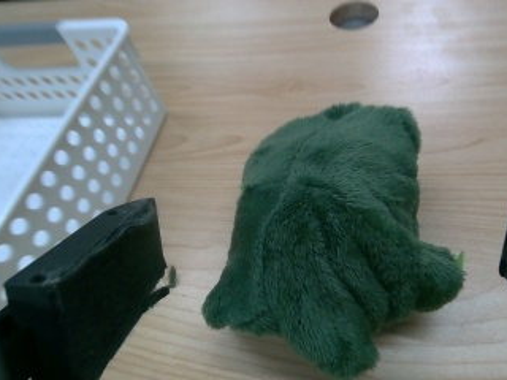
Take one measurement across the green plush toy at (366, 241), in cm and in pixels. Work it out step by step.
Real size ≈ 11.5 cm
Opposite edges: (238, 202), (464, 271)
Apparent size = sqrt((464 - 238)^2 + (271 - 202)^2) = 236 px
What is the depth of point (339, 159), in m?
0.17
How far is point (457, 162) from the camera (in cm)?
24.6
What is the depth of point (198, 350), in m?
0.20
